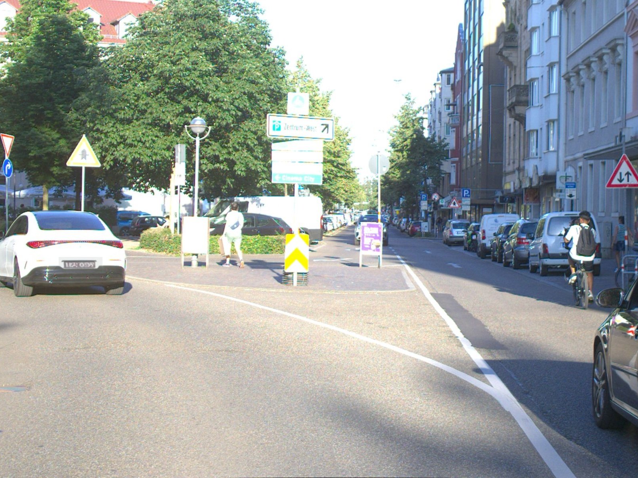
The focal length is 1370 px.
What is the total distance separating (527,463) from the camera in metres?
8.51

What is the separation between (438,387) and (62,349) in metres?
4.97

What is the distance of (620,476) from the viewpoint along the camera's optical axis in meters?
8.18

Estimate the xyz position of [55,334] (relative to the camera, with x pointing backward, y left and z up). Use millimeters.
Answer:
(-17049, 3277, -1181)

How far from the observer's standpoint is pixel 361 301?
78.9ft

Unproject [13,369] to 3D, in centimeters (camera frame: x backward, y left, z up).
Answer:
(-1332, 297, -126)

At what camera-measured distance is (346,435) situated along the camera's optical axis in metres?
9.51

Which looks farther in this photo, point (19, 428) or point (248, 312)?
point (248, 312)

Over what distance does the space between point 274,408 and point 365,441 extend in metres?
1.68

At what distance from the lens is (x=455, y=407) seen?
1092cm

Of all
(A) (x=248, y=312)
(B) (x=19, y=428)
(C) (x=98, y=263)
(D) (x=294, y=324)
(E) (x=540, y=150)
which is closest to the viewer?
(B) (x=19, y=428)

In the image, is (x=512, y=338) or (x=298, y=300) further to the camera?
(x=298, y=300)

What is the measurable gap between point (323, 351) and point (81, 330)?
3.79 meters

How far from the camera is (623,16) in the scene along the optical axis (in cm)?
5232

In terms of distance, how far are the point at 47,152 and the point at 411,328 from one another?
3915 centimetres

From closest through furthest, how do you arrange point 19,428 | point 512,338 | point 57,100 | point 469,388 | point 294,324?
1. point 19,428
2. point 469,388
3. point 512,338
4. point 294,324
5. point 57,100

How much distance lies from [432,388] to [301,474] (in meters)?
4.14

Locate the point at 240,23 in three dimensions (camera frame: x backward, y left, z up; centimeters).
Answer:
(-5132, 296, 806)

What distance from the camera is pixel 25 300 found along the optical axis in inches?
896

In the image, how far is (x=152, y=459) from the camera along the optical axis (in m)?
8.66

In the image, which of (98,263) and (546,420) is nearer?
(546,420)

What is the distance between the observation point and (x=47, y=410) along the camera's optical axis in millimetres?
10724

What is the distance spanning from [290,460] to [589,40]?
54.6 meters
